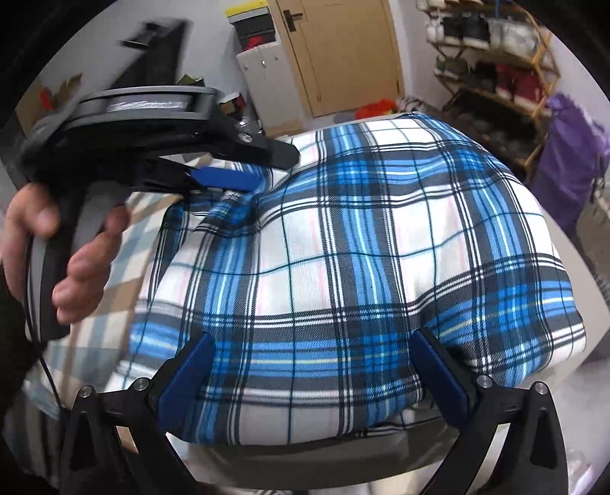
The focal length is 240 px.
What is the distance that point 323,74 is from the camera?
135.4cm

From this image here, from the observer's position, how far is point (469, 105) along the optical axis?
0.687 meters

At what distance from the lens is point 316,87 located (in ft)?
4.727

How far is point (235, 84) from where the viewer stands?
1341 millimetres

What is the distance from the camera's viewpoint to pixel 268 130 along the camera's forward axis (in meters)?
1.281

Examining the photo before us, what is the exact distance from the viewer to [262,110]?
1184 millimetres

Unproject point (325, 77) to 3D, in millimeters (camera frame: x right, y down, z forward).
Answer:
(110, -1400, 1378)

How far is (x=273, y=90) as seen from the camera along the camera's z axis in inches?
42.94

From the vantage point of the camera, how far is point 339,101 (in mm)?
1553

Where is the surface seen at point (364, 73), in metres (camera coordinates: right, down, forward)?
(0.410, -1.461, 1.356)

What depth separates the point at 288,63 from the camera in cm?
96.1

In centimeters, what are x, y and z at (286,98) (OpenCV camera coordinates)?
(-14.5, -97.3, 114.5)
